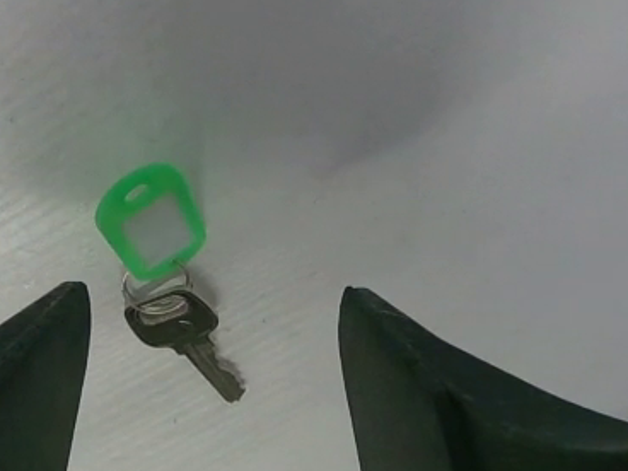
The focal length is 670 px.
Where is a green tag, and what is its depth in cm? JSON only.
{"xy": [149, 217], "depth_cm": 17.1}
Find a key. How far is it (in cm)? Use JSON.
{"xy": [174, 319], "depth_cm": 18.8}
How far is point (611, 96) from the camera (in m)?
0.180
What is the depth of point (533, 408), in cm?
8.0
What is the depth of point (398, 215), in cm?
18.8
